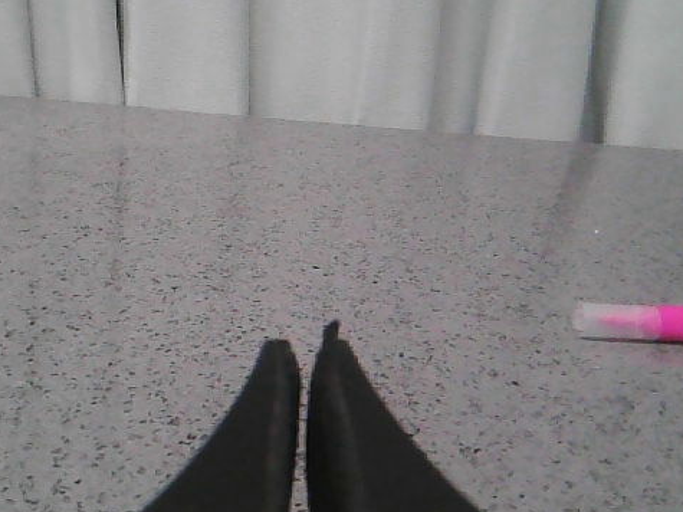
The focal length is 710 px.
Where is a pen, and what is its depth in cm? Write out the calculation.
Position in the image: (600, 321)
Edges: (669, 341), (670, 305)
Size in the image = sqrt((670 - 669)^2 + (341 - 305)^2) = 36 px
Physical size: about 1.6 cm
Depth = focal length * physical size / size in the image = 710 * 1.6 / 36 = 31.6 cm
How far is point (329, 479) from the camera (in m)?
0.086
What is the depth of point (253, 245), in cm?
37.9
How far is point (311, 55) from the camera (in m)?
0.609
